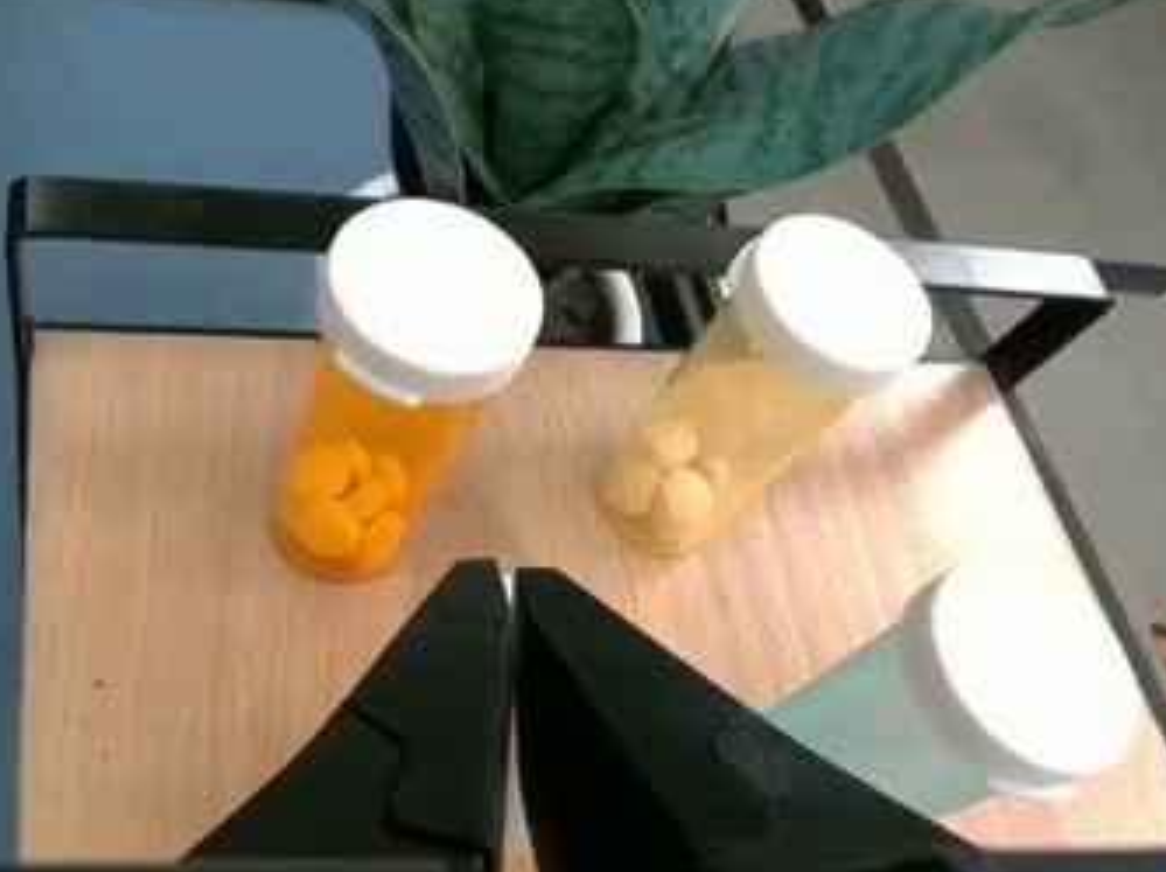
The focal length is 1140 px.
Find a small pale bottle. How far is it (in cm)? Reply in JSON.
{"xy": [821, 330], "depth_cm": 14.9}
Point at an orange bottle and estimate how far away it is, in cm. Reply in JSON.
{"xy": [432, 295], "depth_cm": 13.8}
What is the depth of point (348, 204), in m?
0.186
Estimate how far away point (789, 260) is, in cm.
15.4
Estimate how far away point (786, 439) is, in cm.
16.7
